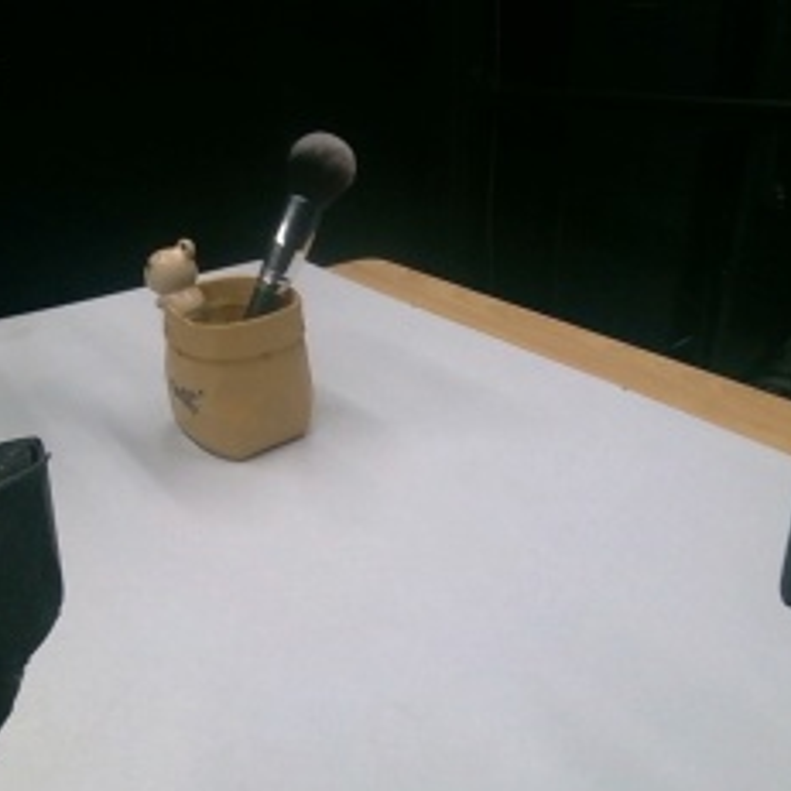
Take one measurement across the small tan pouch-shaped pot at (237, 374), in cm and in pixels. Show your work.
Actual span ~ 7.2 cm
Edges: (169, 374), (305, 358)
Apparent span = sqrt((305 - 169)**2 + (374 - 358)**2) = 137 px
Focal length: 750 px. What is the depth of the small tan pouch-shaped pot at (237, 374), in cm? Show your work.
Distance = focal length * actual span / apparent span = 750 * 7.2 / 137 = 39.4 cm
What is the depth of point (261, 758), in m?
0.23
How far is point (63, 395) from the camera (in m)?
0.47
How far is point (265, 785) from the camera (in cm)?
22.3
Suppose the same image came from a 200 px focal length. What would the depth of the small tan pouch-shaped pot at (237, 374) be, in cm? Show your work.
Distance = focal length * actual span / apparent span = 200 * 7.2 / 137 = 10.5 cm
